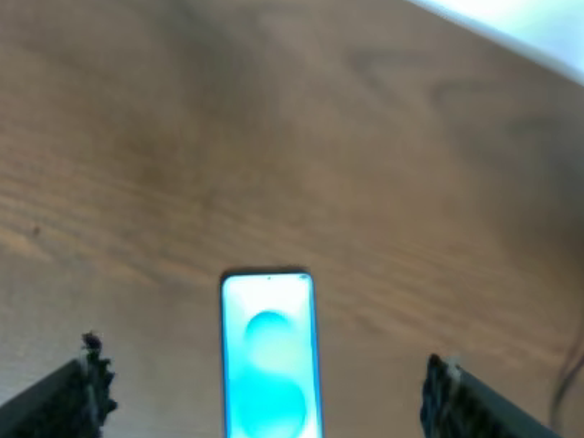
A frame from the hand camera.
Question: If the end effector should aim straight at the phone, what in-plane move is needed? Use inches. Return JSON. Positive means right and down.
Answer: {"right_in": 0.1, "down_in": 8.0}

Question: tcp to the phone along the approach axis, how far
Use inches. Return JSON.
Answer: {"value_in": 7.3}

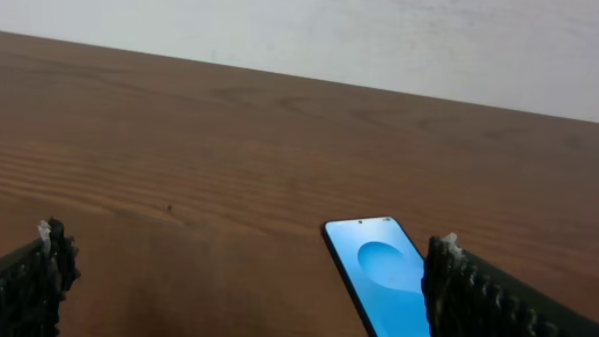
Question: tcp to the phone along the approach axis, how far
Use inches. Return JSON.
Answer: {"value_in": 6.1}

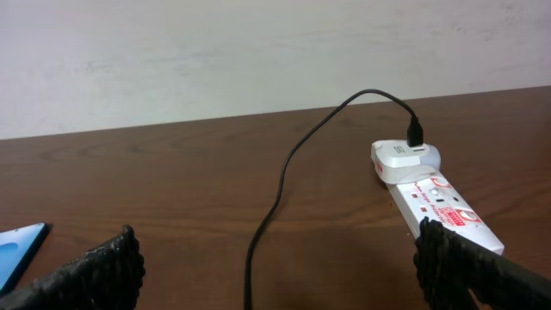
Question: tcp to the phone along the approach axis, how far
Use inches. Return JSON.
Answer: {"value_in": 7.9}

